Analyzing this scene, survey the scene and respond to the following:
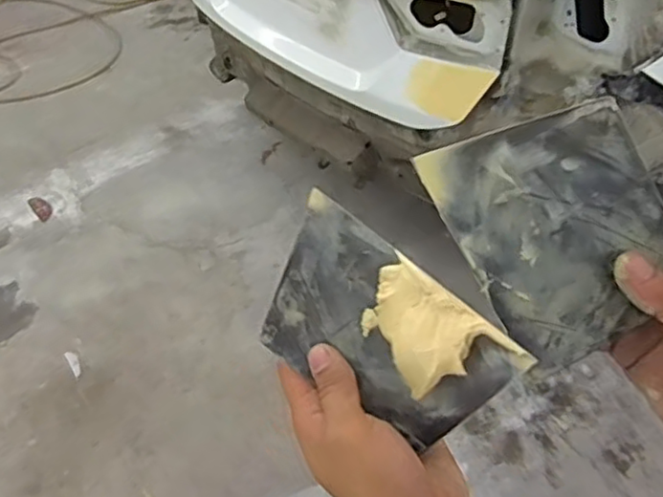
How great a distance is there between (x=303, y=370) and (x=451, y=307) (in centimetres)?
10.3

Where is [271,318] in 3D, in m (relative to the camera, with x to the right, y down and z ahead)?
(-0.037, 0.042, 0.397)

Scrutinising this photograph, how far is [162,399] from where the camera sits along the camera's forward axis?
1.910m

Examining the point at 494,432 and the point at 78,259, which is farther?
the point at 78,259

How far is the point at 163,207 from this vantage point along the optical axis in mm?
2448

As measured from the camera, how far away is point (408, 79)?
1382 millimetres

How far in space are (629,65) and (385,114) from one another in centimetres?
49.1

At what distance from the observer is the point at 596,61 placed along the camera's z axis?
4.337 ft

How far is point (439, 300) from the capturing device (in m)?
0.333

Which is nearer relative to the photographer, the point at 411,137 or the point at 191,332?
the point at 411,137

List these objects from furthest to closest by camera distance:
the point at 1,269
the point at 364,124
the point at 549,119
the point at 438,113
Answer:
the point at 1,269 → the point at 364,124 → the point at 438,113 → the point at 549,119

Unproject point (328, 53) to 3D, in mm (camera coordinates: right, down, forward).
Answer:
(-7, -464, 1558)

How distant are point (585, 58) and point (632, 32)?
0.309ft

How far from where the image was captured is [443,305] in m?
0.332

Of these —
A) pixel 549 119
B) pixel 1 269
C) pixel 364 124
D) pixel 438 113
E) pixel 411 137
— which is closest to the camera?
pixel 549 119

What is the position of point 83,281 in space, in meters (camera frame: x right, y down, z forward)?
(-0.813, 0.108, 2.141)

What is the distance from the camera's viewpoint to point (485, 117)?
1405mm

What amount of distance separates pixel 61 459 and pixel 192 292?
682 millimetres

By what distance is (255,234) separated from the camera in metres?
2.254

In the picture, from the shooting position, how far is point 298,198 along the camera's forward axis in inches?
85.86

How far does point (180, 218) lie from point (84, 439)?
95.5cm

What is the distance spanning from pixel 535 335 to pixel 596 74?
3.679 feet

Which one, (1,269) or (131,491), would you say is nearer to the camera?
(131,491)
